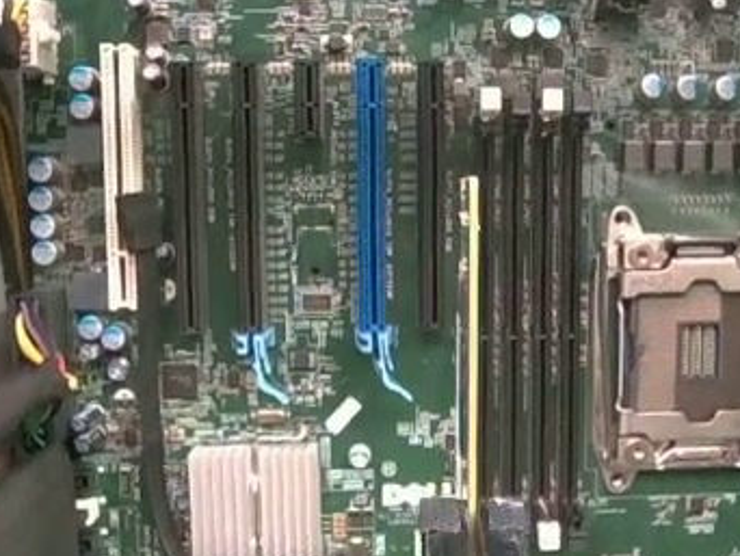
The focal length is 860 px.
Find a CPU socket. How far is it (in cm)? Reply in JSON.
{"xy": [695, 312], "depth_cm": 30.1}
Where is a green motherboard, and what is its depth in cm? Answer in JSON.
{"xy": [336, 96], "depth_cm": 28.9}
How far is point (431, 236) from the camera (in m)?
0.29
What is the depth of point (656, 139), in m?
0.30
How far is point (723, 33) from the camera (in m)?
0.30
